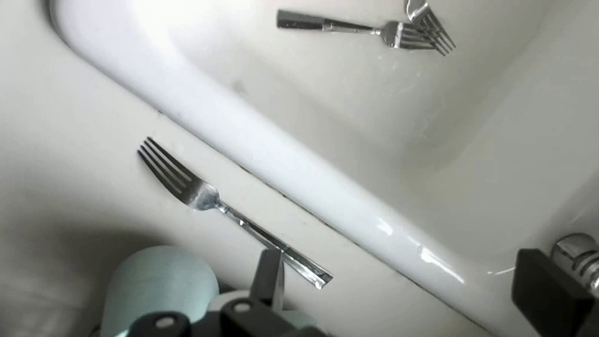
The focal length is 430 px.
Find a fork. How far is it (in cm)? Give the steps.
Position in the image: (198, 197)
Endpoints: (138, 149), (322, 287)
Apparent size = sqrt((322 - 138)**2 + (287 - 149)**2) = 230 px
Actual size ~ 20.3 cm
Distance from the camera = focal length * actual size / apparent size = 430 * 20.3 / 230 = 38.0 cm
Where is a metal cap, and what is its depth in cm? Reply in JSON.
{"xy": [592, 264], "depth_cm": 36.8}
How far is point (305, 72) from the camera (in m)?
0.496
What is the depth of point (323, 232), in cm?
39.0
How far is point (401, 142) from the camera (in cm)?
53.6
